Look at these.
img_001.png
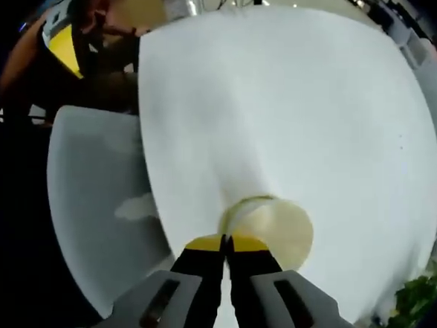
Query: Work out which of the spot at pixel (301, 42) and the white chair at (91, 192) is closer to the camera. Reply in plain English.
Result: Looks like the white chair at (91, 192).
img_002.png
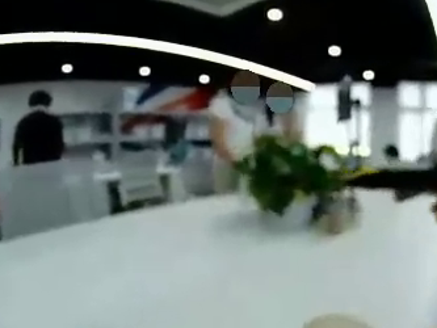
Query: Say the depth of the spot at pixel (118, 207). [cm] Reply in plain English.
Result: 283.1 cm or so.
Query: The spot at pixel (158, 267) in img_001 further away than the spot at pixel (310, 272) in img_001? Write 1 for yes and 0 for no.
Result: 1
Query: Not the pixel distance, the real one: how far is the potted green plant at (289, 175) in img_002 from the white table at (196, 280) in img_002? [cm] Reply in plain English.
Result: That's roughly 41.3 cm.
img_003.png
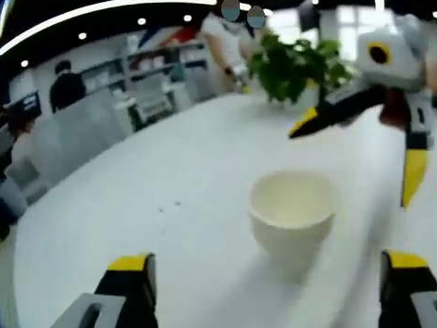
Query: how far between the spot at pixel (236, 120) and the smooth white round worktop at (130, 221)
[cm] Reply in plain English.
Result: 50.8 cm
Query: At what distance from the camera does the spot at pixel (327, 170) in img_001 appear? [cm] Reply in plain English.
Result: 21.7 cm or so.
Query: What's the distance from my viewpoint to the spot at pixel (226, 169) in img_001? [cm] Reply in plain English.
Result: It's roughly 23.7 cm from the lens.
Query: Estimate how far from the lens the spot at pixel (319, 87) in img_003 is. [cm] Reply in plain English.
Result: 61.4 cm, roughly.
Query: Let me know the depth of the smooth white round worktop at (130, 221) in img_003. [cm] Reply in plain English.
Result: Close to 33.7 cm.
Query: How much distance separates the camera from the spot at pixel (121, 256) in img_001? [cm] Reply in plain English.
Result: About 19.8 cm.
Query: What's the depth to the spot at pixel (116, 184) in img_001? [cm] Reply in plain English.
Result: Roughly 22.8 cm.
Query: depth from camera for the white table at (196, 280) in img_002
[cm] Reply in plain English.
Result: 53.1 cm.
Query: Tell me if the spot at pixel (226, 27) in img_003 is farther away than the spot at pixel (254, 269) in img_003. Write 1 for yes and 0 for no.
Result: 1
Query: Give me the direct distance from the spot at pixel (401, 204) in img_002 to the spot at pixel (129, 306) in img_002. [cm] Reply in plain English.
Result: Around 139.8 cm.
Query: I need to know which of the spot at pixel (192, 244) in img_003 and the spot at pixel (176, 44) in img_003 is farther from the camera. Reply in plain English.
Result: The spot at pixel (176, 44) in img_003 is further away.
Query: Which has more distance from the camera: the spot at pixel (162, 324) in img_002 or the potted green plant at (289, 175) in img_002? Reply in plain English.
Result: The potted green plant at (289, 175) in img_002 lies farther out.
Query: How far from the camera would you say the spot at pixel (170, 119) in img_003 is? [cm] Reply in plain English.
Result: It's roughly 93.2 cm from the lens.
